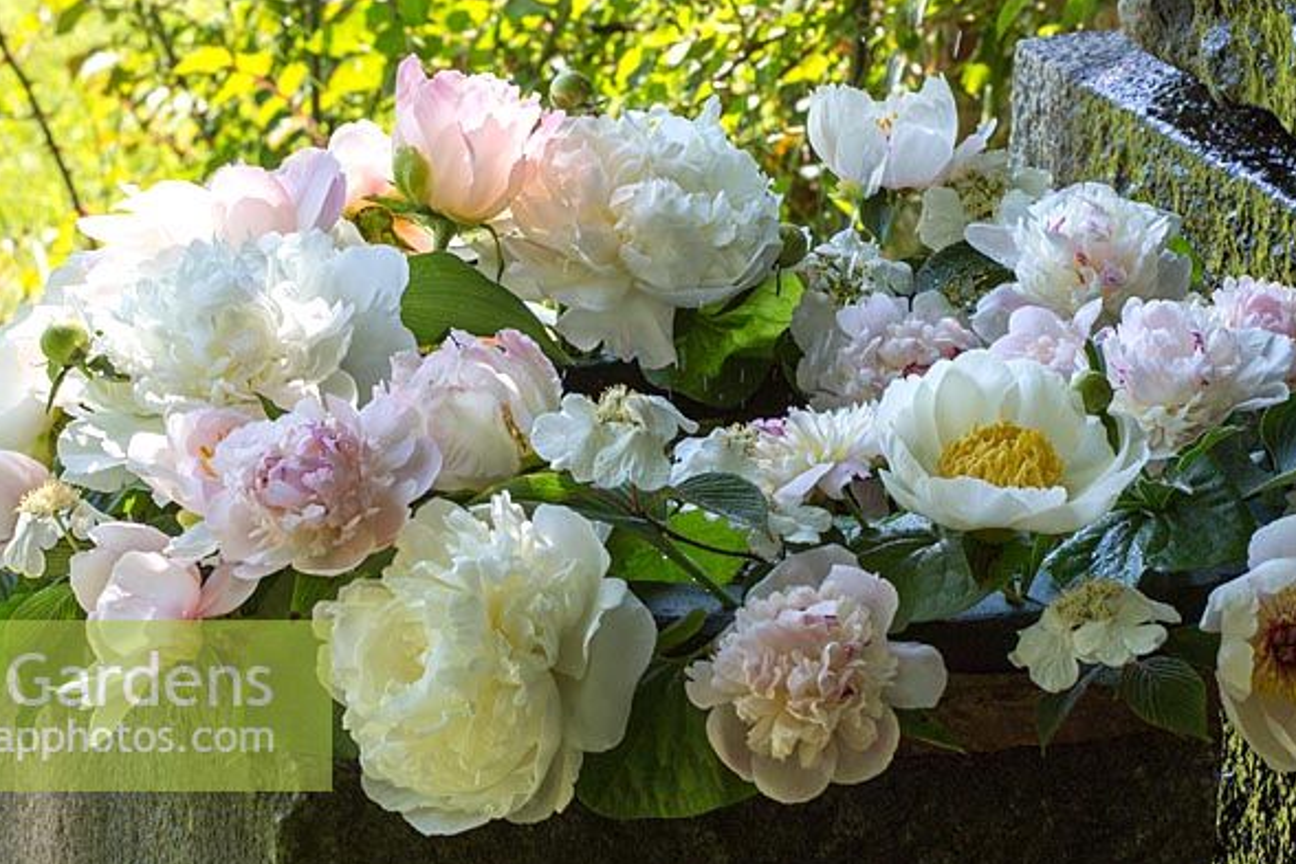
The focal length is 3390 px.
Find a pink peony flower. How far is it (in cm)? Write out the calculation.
Location: (813, 678)
Edge pixels: (751, 781), (874, 574)
Span in pixels = √((874 - 751)² + (781 - 574)²) = 241 px
Real span ≈ 10.5 cm
Depth = focal length · real span / span in pixels = 3390 · 10.5 / 241 = 147.7 cm
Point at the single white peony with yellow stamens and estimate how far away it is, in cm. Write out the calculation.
Location: (1002, 447)
Edge pixels: (879, 425), (1138, 471)
Span in pixels = √((1138 - 879)² + (471 - 425)²) = 263 px
Real span ≈ 11.8 cm
Depth = focal length · real span / span in pixels = 3390 · 11.8 / 263 = 152.1 cm
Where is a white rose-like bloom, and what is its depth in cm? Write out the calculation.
Location: (482, 662)
Edge pixels: (386, 807), (579, 517)
Span in pixels = √((579 - 386)² + (807 - 517)²) = 348 px
Real span ≈ 15.2 cm
Depth = focal length · real span / span in pixels = 3390 · 15.2 / 348 = 148.1 cm
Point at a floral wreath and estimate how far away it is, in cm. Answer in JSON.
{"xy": [685, 456], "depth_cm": 158.1}
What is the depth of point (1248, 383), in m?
1.604
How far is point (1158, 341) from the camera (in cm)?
159.5
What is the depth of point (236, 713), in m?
1.634
